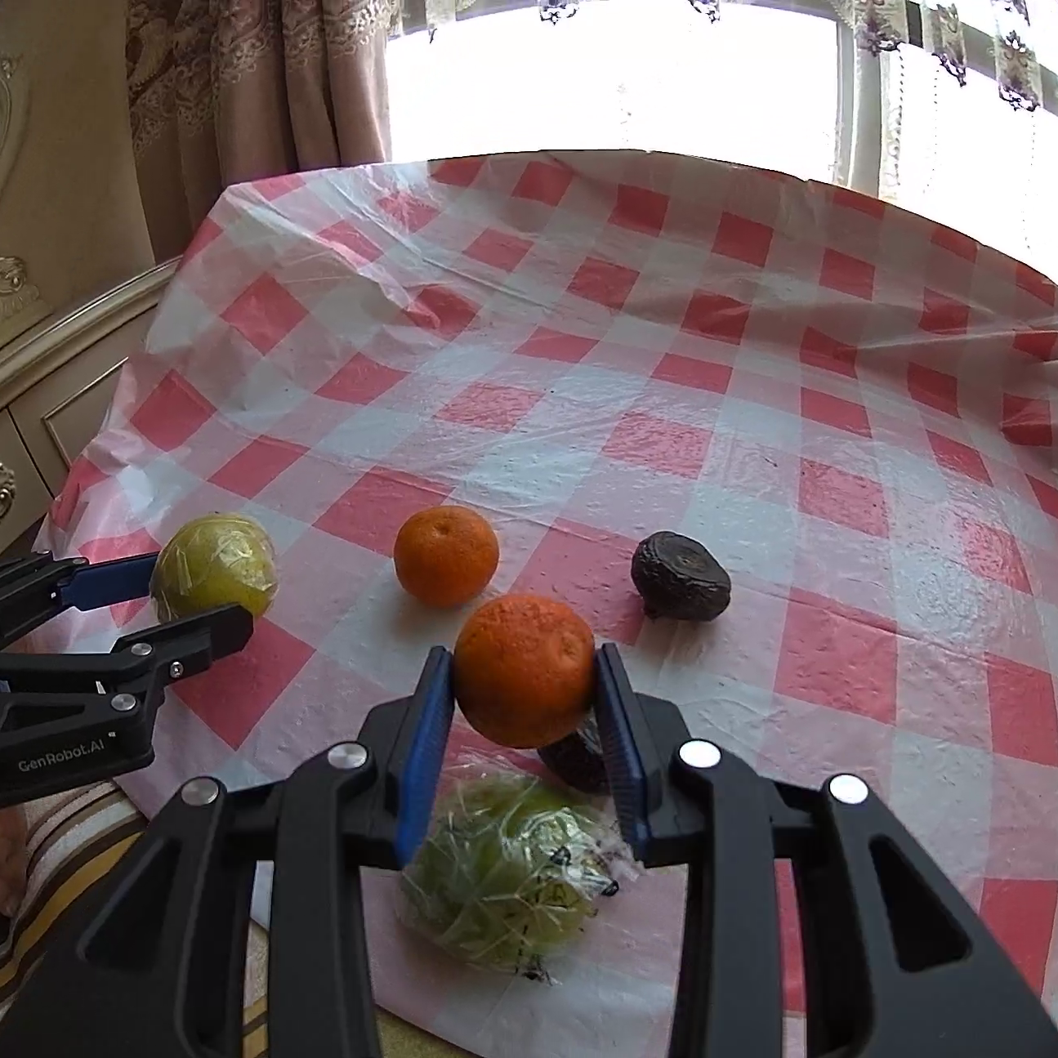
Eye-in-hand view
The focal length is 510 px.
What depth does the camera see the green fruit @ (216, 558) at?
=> About 6.3 inches.
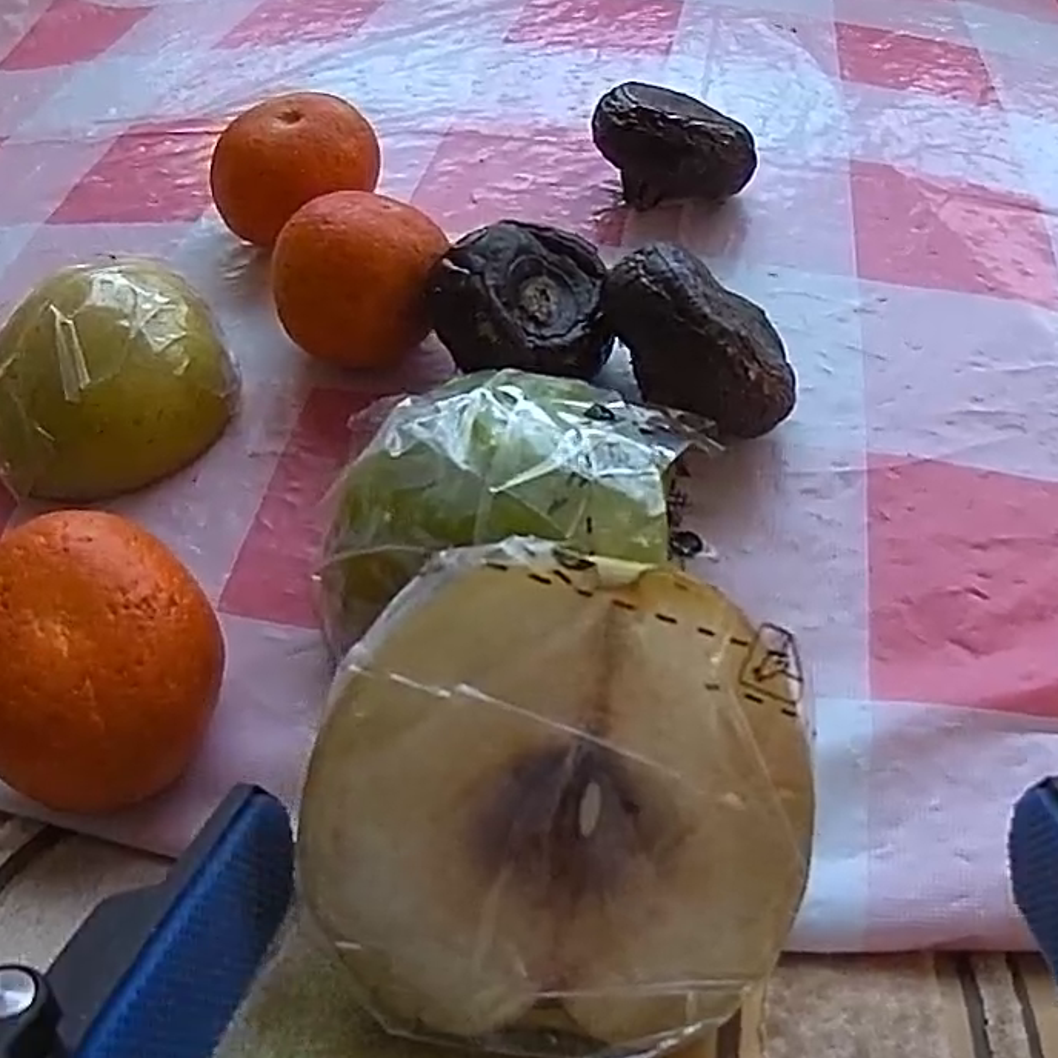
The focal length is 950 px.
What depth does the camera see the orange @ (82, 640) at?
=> About 4.4 inches.
